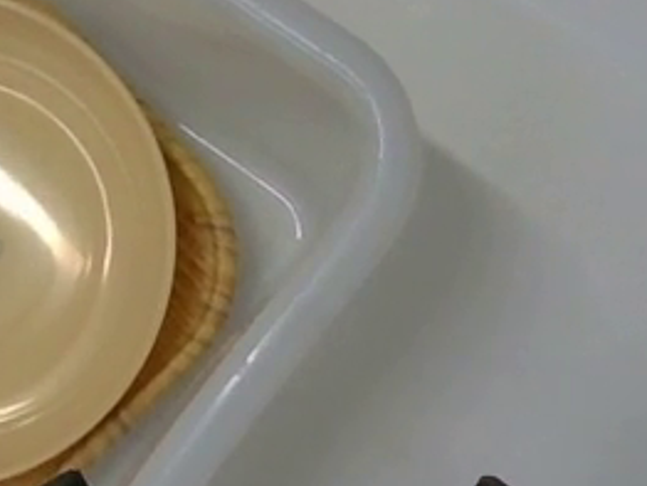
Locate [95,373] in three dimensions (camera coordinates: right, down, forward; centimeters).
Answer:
(-9.1, 5.2, 38.3)

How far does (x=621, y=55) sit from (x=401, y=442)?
19.1 centimetres

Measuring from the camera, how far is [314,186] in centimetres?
41.5

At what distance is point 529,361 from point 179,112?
182 millimetres

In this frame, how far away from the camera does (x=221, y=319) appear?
393 millimetres

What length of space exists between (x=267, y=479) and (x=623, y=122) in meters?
0.216

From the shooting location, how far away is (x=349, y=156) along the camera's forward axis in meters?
0.326

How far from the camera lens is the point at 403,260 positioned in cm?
42.1

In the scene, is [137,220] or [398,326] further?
[398,326]

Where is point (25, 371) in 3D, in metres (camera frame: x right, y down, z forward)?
(-0.120, 0.052, 0.387)

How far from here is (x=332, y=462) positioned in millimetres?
411

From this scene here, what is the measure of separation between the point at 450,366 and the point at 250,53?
0.160 metres

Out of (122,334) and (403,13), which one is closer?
(122,334)

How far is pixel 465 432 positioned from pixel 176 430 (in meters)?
0.158

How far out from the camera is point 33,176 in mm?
396

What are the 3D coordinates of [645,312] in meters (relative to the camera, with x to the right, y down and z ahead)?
(0.138, 0.030, 0.414)

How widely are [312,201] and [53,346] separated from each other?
12.3 cm

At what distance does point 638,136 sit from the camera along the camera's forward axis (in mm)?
423

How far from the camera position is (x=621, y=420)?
409 mm

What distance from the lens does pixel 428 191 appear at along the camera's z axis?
0.423m

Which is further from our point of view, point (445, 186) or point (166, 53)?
point (445, 186)
